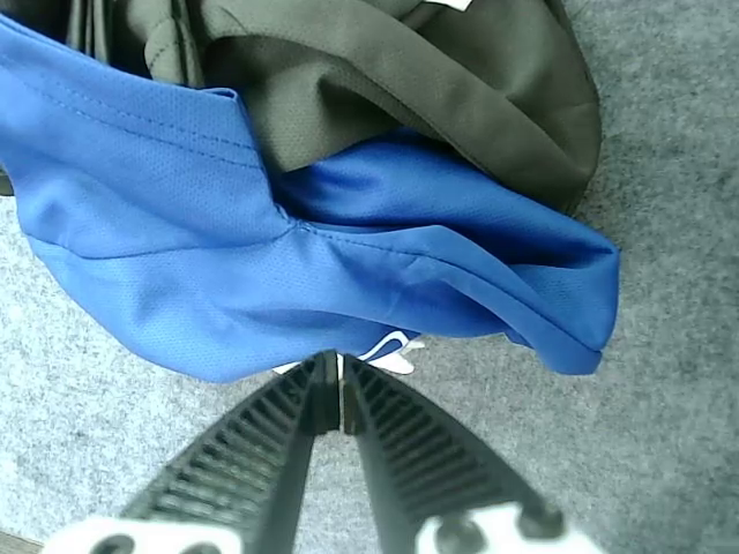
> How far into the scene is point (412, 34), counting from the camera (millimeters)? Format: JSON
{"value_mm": 157}
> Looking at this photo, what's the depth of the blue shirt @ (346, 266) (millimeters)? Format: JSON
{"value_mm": 163}
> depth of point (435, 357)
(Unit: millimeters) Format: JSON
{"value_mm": 261}
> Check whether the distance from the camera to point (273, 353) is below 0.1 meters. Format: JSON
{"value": false}
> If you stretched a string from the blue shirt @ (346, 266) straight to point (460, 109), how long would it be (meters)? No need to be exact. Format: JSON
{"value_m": 0.06}
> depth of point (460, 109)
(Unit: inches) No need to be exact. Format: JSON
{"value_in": 6}
